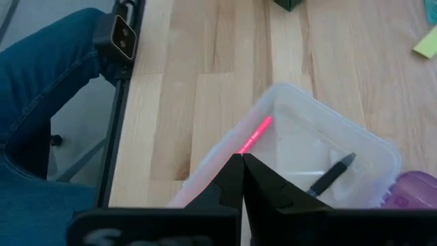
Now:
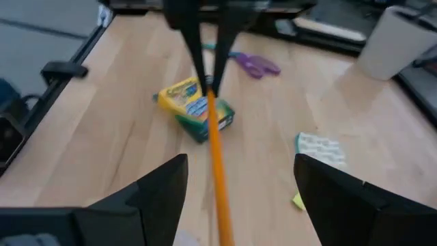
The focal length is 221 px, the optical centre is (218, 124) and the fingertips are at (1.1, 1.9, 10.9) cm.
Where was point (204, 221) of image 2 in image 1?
[307, 83]
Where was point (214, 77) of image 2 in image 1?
out of view
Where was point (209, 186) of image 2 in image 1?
[307, 49]
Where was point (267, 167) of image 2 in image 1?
[376, 20]
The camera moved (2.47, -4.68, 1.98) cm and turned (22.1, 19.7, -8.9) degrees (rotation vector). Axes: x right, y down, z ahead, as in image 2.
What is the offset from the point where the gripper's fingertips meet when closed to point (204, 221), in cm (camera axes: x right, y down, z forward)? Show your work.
Same point in image 1: (307, 83)
Lens distortion: small
Without the rotation = (307, 83) rotated by (-22.1, -19.7, 8.9) degrees = (225, 177)
Shift in y = 177 − 221 = -44 px
Pixels from centre = 177 − 124 = 53 px
Depth = (focal length × move down − pixels from centre × move ahead) / shift = (221 × (-4.68) − 53 × 1.98) / (-44) = (-1034.28 − 104.94) / (-44) = -1139.22 / (-44) = 25.9 cm
Right of the camera = (x − centre x) × depth / focal length = (204 − 218) × 25.9 / 221 = -1.6 cm
Down from the camera = (y − centre y) × depth / focal length = (221 − 124) × 25.9 / 221 = 11.4 cm
From the fingertips = (right, down, depth) − fingertips = (-1.6, 11.4, 25.9) − (1.1, 1.9, 10.9) = (-2.7, 9.5, 15.0) cm
Would closing now pinch that exact spot? no
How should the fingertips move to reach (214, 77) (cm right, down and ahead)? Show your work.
Same point in image 1: out of view, so can't triangulate
Depth by eye ≈ 20.3 cm
Right of the camera = (x − centre x) × depth / focal length = (214 − 218) × 20.3 / 221 = -0.4 cm
Down from the camera = (y − centre y) × depth / focal length = (77 − 124) × 20.3 / 221 = -4.3 cm
From the fingertips = (right, down, depth) − fingertips = (-0.4, -4.3, 20.3) − (1.1, 1.9, 10.9) = (-1.5, -6.2, 9.4) cm
Would closing now pinch that exact spot? no
